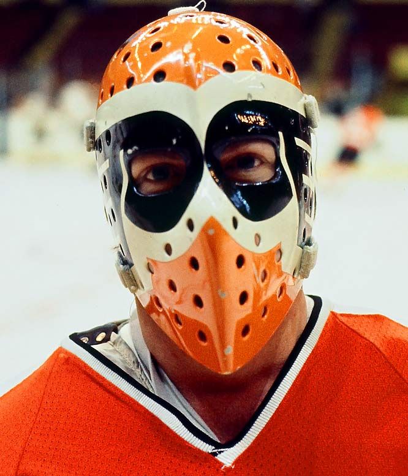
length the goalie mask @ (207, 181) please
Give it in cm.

Approximately 28.0 centimetres.

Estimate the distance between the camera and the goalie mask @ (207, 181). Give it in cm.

Approximately 67.5 centimetres.

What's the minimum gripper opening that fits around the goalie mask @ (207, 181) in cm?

Approximately 16.3 centimetres.

